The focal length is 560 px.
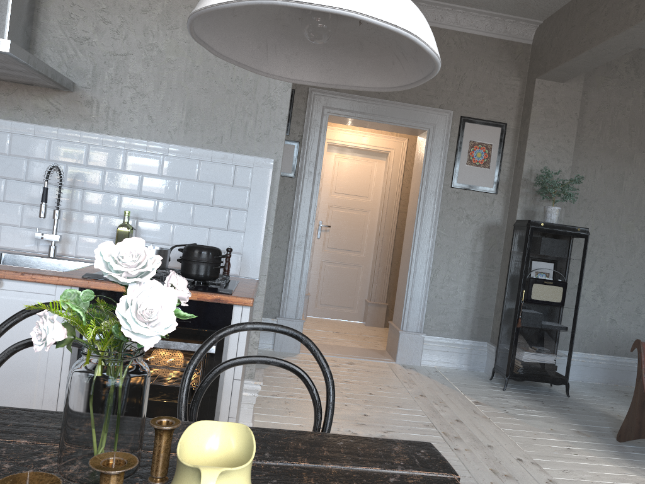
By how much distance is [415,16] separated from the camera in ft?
2.41

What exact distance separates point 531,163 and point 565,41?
3.53 ft

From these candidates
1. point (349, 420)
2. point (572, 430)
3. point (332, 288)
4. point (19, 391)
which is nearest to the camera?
point (19, 391)

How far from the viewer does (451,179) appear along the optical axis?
5243mm

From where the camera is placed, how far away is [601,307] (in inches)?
216

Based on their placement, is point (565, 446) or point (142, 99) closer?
point (142, 99)

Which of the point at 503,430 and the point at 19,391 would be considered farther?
the point at 503,430

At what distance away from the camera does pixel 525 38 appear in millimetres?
5264

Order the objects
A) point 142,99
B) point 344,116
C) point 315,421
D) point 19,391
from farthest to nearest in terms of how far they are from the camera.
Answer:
point 344,116 > point 142,99 > point 19,391 > point 315,421

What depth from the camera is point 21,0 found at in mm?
2722

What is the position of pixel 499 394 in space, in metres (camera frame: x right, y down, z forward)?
(1.27, 1.26, 4.61)

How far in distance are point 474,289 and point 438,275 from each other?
381 mm

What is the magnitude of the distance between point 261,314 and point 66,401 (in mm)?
2201

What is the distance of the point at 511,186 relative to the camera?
17.4 feet

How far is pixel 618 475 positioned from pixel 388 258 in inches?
163

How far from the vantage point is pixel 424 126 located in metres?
5.18

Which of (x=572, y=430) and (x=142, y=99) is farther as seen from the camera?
(x=572, y=430)

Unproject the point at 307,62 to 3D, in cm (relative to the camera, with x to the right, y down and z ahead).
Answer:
(-7, -32, 101)

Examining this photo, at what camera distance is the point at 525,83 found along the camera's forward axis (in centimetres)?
529

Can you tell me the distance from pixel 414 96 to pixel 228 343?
3.51 metres

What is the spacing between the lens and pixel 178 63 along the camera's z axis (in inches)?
118

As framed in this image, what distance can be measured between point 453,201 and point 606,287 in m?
1.78

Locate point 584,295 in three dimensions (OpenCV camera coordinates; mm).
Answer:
(2332, 521, 5461)
